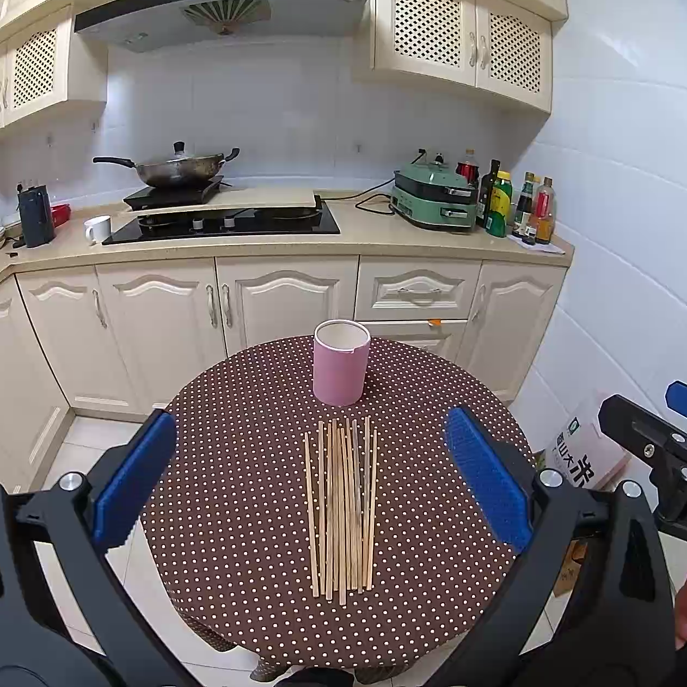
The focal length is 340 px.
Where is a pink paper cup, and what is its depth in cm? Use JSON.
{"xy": [341, 351], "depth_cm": 45.1}
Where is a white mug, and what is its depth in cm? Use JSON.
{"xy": [98, 228], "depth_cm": 90.6}
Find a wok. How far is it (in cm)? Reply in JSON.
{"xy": [183, 169], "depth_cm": 94.8}
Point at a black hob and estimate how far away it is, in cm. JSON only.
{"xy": [247, 221], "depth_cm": 104.3}
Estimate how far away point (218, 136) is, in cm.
121.6
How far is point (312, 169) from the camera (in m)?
1.324
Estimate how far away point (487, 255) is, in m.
0.938
